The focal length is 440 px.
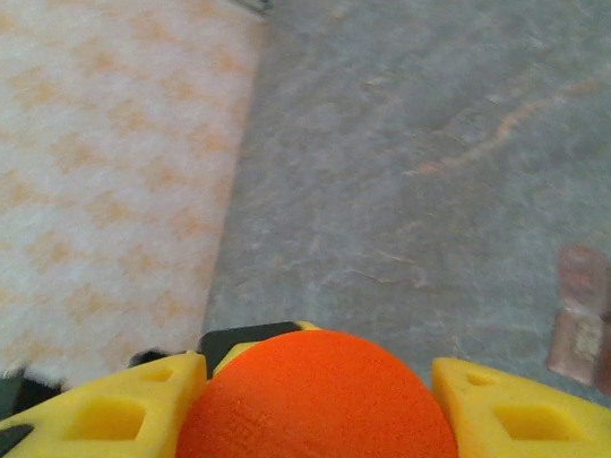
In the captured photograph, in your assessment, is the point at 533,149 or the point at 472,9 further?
the point at 472,9

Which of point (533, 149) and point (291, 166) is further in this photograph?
point (291, 166)

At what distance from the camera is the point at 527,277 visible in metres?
0.300

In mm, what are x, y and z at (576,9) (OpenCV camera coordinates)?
(193, -156, 298)

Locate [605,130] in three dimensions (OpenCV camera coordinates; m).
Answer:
(0.193, -0.063, 0.272)

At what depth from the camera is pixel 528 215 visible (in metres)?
0.305

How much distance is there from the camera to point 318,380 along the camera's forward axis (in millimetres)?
79

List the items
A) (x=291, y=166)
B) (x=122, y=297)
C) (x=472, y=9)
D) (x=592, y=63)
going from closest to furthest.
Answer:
(x=592, y=63) → (x=472, y=9) → (x=291, y=166) → (x=122, y=297)

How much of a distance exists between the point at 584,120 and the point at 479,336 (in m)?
0.167

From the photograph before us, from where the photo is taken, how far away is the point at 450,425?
0.078 meters

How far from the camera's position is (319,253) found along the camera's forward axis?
1.612 ft

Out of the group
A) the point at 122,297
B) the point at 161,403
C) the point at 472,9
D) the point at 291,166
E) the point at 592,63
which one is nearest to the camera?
the point at 161,403

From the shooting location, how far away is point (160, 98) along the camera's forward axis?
69.8cm

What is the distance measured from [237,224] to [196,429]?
1.943 feet

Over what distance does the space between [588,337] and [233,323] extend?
461mm

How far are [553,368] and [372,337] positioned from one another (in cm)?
17.3

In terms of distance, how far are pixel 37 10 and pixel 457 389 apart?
0.723m

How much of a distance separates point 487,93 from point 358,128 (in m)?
0.153

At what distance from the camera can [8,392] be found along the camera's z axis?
0.412 feet

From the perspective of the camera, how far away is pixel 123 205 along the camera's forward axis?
688 mm

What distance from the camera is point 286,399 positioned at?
3.02 inches

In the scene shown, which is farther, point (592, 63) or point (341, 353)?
point (592, 63)

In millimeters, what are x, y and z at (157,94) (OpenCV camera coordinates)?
(-232, -212, 695)
